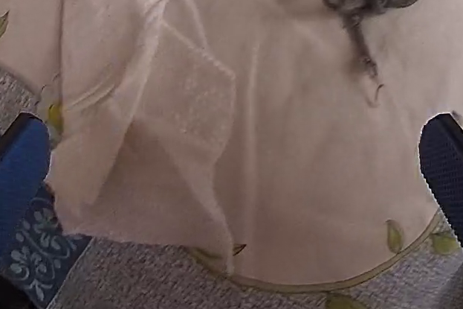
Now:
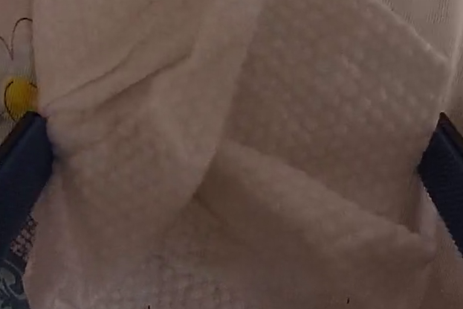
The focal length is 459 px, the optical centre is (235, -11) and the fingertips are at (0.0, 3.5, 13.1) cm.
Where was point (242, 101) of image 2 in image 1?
[144, 101]
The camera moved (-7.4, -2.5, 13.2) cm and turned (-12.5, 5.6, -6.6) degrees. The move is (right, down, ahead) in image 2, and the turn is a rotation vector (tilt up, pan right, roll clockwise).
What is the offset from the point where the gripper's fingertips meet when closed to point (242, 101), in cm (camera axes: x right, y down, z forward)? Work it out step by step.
In image 1: (144, 101)
Lens distortion: small
With the camera's turn undone = (144, 101) rotated by (12.5, -5.6, 6.6) degrees = (93, -13)
Shift in x = 93 - 242 = -149 px
Pixels from centre = 93 - 235 = -142 px
Depth = (focal length * move right - pixels from centre * move ahead) / shift = (459 * (-7.4) - (-142) * 13.2) / (-149) = (-3396.6 - (-1874.4)) / (-149) = -1522.2 / (-149) = 10.2 cm
Right of the camera = (x - centre x) * depth / focal length = (242 - 235) * 10.2 / 459 = 0.2 cm
Down from the camera = (y - centre y) * depth / focal length = (101 - (-11)) * 10.2 / 459 = 2.5 cm
Offset = (right, down, depth) - fingertips = (0.2, 2.5, 10.2) - (0.0, 3.5, 13.1) = (0.2, -1.0, -2.9) cm
Between the fingers? maybe
